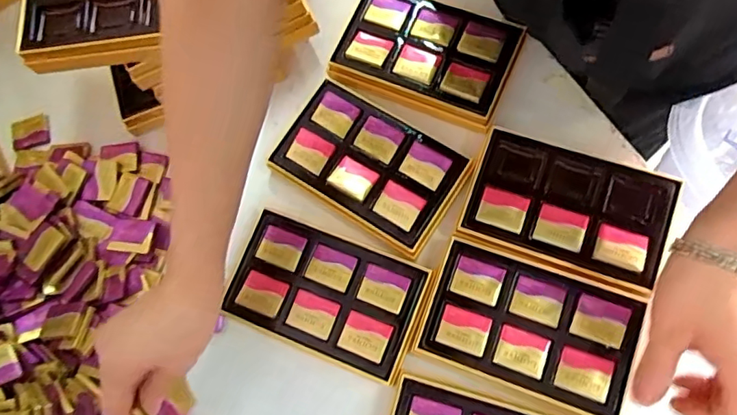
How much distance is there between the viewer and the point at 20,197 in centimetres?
51.0

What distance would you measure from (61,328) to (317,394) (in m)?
0.230

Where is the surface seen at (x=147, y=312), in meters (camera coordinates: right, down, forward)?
(-0.148, 0.070, 0.360)

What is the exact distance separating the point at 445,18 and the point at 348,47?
9.8 centimetres

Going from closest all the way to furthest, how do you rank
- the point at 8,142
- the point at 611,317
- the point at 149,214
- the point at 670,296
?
1. the point at 670,296
2. the point at 611,317
3. the point at 149,214
4. the point at 8,142

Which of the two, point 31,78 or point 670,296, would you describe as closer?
point 670,296

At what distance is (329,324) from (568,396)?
19.8 cm

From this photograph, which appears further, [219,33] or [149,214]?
[149,214]

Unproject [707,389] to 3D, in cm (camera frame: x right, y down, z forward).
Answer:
(23.5, 12.6, 37.4)

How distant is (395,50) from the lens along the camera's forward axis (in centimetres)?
52.0

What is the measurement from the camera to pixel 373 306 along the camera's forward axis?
0.458 meters

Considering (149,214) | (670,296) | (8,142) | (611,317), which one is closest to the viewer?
(670,296)

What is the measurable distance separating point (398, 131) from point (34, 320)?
0.375 m

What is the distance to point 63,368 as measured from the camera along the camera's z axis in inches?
18.62

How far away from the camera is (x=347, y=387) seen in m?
0.456

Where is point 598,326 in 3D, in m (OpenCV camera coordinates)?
(0.183, 0.095, 0.429)

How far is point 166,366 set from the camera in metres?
0.374

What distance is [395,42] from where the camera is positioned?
20.52 inches

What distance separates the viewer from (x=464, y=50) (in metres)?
0.509

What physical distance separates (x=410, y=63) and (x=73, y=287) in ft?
1.231

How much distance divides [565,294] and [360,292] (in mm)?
169

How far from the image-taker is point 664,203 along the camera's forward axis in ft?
1.476
